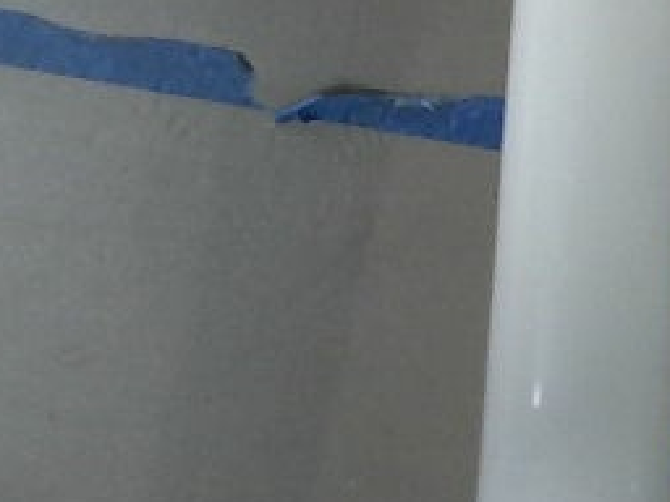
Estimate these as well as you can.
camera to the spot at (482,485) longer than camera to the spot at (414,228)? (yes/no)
No.
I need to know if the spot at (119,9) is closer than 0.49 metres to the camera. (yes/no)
Yes.
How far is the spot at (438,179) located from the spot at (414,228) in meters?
0.011 metres.
